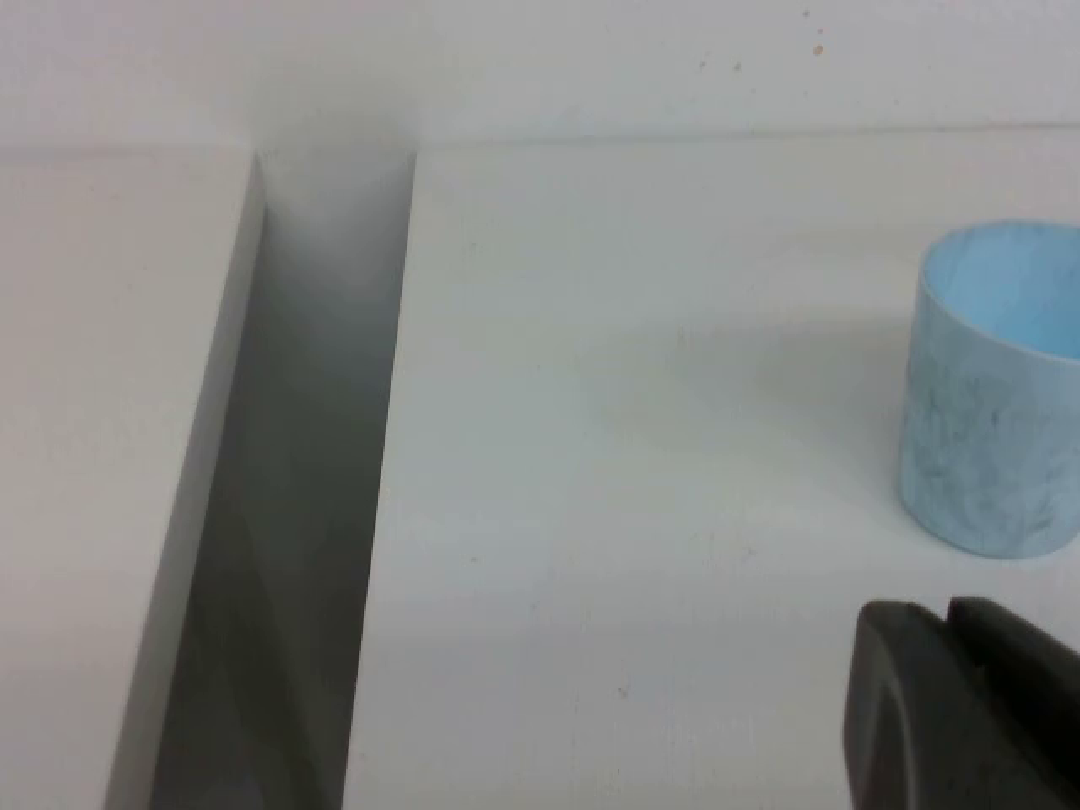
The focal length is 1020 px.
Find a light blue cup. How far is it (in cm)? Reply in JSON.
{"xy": [999, 394], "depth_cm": 29.7}
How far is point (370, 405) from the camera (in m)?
0.713
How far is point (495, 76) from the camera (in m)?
0.565
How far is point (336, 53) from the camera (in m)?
0.553
